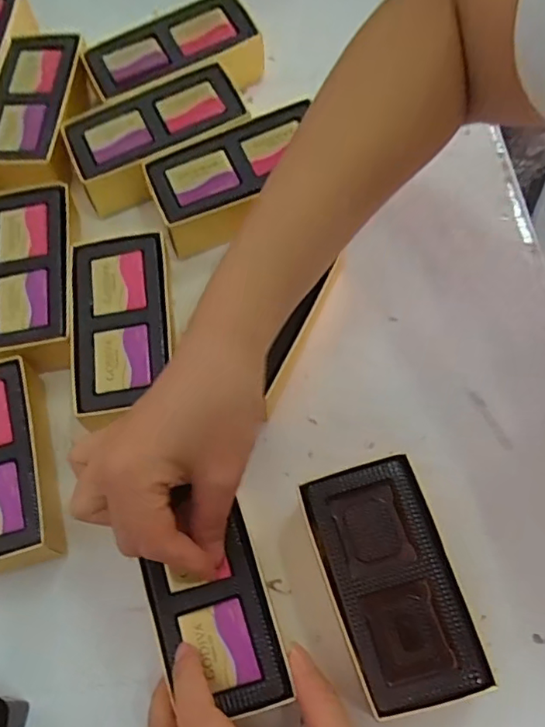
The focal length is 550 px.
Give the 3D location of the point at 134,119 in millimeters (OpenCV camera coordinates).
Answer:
(-92, -151, 402)

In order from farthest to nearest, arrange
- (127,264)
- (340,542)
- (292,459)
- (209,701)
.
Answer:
(127,264)
(292,459)
(340,542)
(209,701)

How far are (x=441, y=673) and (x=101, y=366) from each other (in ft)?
0.767

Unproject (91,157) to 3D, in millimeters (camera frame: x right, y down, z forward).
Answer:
(-117, -125, 387)

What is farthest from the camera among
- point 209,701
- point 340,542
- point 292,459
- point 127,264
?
point 127,264

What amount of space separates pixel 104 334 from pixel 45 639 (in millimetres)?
173

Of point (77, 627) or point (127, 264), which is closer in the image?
point (77, 627)

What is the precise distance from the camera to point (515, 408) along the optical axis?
31.8 cm

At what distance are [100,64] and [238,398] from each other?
29.3 centimetres

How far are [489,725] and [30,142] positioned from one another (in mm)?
440

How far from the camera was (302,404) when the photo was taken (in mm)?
327

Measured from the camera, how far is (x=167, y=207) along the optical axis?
1.186ft

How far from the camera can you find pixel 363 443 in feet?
1.025

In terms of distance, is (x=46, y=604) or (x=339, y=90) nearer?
(x=46, y=604)

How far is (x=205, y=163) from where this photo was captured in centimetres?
37.9

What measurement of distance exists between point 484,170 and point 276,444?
0.225 meters

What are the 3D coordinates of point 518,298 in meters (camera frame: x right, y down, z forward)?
(0.141, -0.032, 0.349)

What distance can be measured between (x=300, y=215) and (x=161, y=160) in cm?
12.3

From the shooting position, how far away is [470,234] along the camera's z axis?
37.6 centimetres

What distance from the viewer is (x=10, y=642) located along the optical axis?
269 millimetres

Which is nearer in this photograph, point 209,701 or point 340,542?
point 209,701

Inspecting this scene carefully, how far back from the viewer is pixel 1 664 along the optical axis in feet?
0.860

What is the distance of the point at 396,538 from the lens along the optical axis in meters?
0.259
